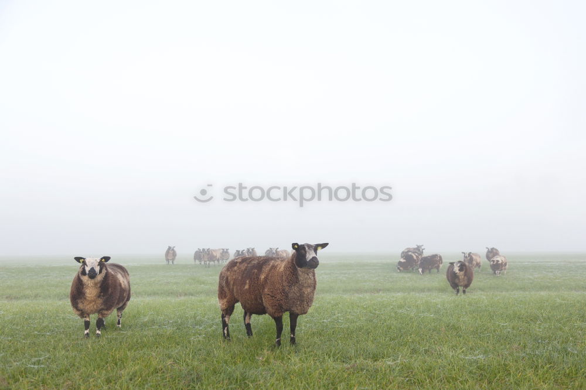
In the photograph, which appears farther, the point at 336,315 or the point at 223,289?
the point at 336,315

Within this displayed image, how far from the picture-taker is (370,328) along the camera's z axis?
31.8 feet

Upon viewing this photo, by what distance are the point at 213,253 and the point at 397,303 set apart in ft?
124

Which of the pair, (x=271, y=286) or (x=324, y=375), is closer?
(x=324, y=375)

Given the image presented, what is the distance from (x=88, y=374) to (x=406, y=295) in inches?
656

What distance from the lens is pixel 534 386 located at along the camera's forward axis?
18.8 feet

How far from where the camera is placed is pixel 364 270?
40.6 m

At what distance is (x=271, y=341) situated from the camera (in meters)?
8.47

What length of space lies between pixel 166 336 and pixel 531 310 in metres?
12.9

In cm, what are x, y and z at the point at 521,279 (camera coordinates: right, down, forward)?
(2098, 771, 2889)

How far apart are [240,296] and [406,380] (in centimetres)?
459

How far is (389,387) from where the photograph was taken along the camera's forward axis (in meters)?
5.79

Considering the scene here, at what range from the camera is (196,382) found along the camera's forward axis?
6008 mm

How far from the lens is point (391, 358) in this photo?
709cm

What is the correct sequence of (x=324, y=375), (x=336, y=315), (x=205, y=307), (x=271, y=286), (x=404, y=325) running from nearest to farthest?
(x=324, y=375) < (x=271, y=286) < (x=404, y=325) < (x=336, y=315) < (x=205, y=307)

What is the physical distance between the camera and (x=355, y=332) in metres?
9.26

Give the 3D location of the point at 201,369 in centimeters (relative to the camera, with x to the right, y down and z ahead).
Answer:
(-184, 351, 635)

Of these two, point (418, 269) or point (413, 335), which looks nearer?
point (413, 335)

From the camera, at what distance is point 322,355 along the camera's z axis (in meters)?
7.31

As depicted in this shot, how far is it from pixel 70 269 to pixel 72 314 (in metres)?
32.4

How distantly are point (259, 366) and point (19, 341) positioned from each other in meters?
6.87

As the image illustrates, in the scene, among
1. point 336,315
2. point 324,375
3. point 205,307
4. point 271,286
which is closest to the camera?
point 324,375

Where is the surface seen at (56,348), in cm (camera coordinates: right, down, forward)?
(-591, 383, 788)
